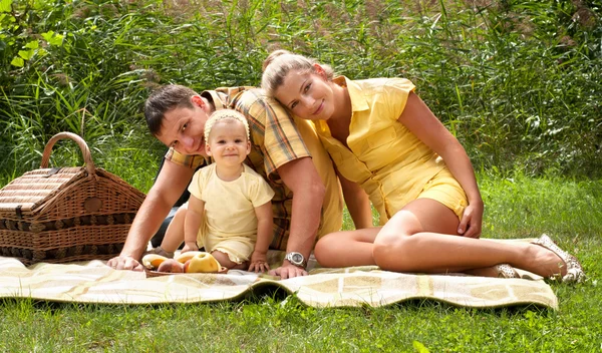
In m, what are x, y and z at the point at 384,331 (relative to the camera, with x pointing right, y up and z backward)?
(0.26, -0.48, -2.58)

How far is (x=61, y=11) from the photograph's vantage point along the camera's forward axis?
6988 millimetres

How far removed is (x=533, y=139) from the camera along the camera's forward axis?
627 centimetres

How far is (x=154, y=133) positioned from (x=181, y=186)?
37cm

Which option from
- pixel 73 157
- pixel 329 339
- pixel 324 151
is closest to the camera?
pixel 329 339

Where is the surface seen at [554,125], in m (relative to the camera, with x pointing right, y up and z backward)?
(1.88, 0.38, -6.21)

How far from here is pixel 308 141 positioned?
3.93m

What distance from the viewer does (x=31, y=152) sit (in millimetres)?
6098

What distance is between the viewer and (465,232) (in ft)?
12.0

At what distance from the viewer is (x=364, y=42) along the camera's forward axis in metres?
6.95

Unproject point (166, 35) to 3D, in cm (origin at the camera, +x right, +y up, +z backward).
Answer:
(-112, 117, -695)

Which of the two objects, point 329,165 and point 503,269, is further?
point 329,165

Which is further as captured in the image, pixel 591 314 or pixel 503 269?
pixel 503 269

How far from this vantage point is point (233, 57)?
6684 millimetres

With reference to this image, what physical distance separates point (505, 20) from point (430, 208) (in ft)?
11.4

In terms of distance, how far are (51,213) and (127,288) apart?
1.12 meters

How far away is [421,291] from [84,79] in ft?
14.2

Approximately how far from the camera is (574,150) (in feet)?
19.9

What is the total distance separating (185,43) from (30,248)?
3.15 metres

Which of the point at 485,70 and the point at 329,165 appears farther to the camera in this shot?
the point at 485,70

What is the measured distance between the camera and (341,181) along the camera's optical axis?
167 inches

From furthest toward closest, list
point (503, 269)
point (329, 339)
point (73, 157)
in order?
point (73, 157) > point (503, 269) > point (329, 339)

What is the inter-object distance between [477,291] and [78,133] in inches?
163
